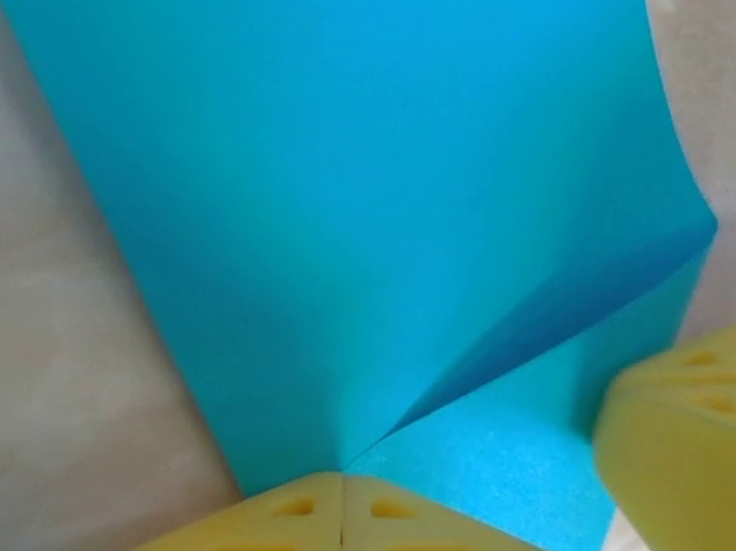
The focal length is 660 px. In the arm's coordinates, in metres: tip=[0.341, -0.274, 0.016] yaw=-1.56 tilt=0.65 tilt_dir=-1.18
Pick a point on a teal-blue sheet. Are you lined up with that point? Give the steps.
Teal-blue sheet: pixel (355, 91)
Where the gripper would land if lowered straight down: (344, 506)
Gap right in the picture: about 0.002 m
Gap up in the picture: about 0.057 m
Picture right, in the arm's axes = (cos(yaw), sin(yaw)) = (cos(-1.56), sin(-1.56)) = (0.011, -1.000)
Picture up, in the arm's axes = (-sin(yaw), cos(yaw)) = (1.000, 0.011)
Move = gap right * picture right + gap up * picture up = 0.002 * (0.011, -1.000) + 0.057 * (1.000, 0.011) = (0.057, -0.001) m
New position = tip + move = (0.341, -0.274) + (0.057, -0.001) = (0.398, -0.275) m
Length of the move = sqrt(0.057^2 + (-0.001)^2) = 0.057 m
Lined up (within 0.02 m)? 0.057 >= 0.02, so no
